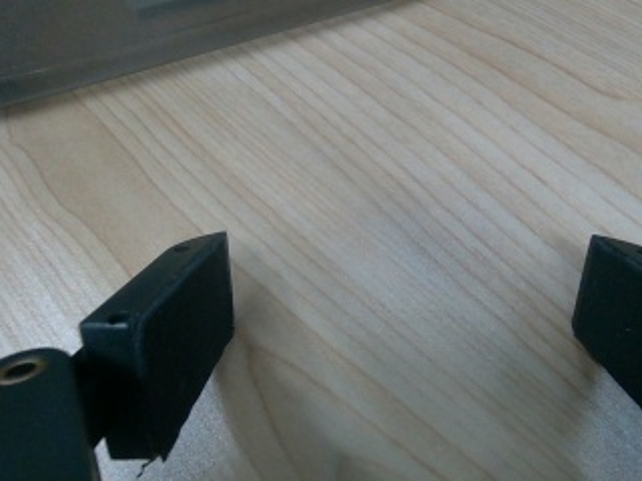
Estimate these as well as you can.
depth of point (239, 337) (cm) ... 10.2
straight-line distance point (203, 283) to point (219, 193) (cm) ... 4.8
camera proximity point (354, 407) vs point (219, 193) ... point (354, 407)
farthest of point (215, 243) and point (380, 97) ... point (380, 97)
